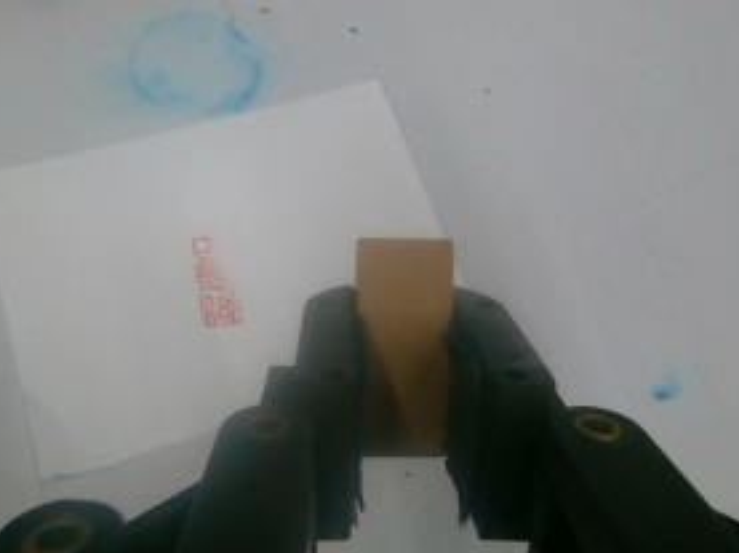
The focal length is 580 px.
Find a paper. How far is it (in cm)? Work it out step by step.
Location: (169, 236)
Edges: (12, 328), (438, 227)
Size in pixels = sqrt((438 - 12)**2 + (328 - 227)**2) = 438 px
Real size ~ 14.7 cm
Depth = focal length * real size / size in pixels = 580 * 14.7 / 438 = 19.5 cm
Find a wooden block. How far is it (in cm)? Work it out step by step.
Location: (404, 265)
Edges: (405, 239), (405, 452)
Size in pixels = 452 - 239 = 213 px
Real size ~ 3.5 cm
Depth = focal length * real size / size in pixels = 580 * 3.5 / 213 = 9.5 cm
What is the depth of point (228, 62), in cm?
21.9
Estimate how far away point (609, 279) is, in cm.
21.7
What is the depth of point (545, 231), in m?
0.218
